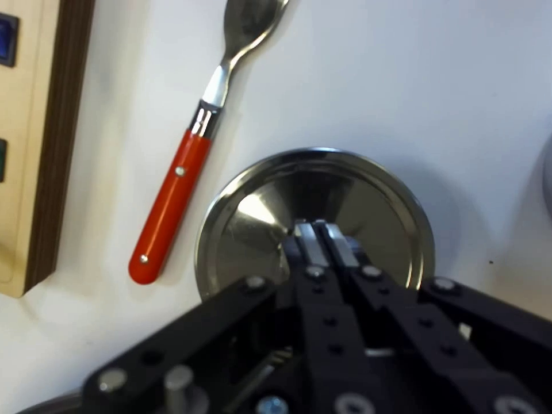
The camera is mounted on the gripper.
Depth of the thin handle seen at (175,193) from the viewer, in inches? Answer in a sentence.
Measured from the camera, the thin handle seen at (175,193) is 8.2 inches away.
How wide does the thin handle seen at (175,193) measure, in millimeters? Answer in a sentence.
A grasp on the thin handle seen at (175,193) requires a jaw opening of about 16 millimeters.
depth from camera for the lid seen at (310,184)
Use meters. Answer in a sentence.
In this image, the depth of the lid seen at (310,184) is roughly 0.178 meters.
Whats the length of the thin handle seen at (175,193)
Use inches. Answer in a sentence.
Judging from the image, the thin handle seen at (175,193) is about 3.3 inches long.
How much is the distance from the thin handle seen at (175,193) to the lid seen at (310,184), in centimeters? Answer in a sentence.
The lid seen at (310,184) lies at a distance from the thin handle seen at (175,193) of about 6.8 centimeters.
